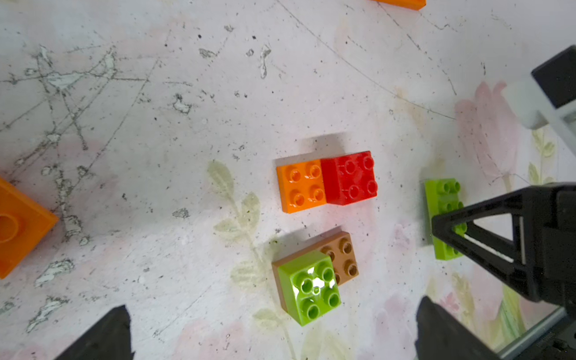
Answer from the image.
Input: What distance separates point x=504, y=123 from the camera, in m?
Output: Point x=504, y=123 sits about 0.340 meters away.
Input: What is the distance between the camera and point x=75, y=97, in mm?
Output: Looks like 159 millimeters.
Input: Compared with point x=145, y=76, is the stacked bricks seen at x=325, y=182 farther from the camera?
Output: Yes.
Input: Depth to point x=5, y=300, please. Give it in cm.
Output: 14.8 centimeters, roughly.
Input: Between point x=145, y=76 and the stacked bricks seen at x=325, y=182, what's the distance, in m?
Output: I'd say 0.137 meters.
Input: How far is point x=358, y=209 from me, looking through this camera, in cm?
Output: Depth: 24.9 centimeters.
